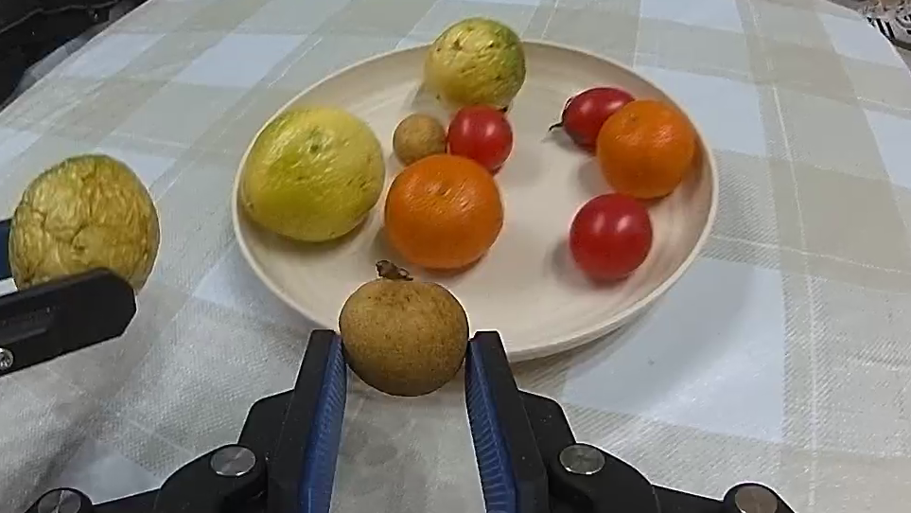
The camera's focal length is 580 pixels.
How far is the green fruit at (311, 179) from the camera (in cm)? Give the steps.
Actual span ≈ 5.1 cm
Opposite edges: (289, 237), (338, 110)
Apparent span = √((338 - 289)² + (237 - 110)²) = 136 px
Distance = focal length × actual span / apparent span = 580 × 5.1 / 136 = 21.8 cm
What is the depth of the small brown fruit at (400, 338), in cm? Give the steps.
Actual span ≈ 2.5 cm
Opposite edges: (377, 389), (426, 283)
Apparent span = √((426 - 377)² + (389 - 283)²) = 117 px
Distance = focal length × actual span / apparent span = 580 × 2.5 / 117 = 12.4 cm
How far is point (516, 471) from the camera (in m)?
0.079
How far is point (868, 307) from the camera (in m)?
0.172
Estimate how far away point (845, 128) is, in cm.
25.3
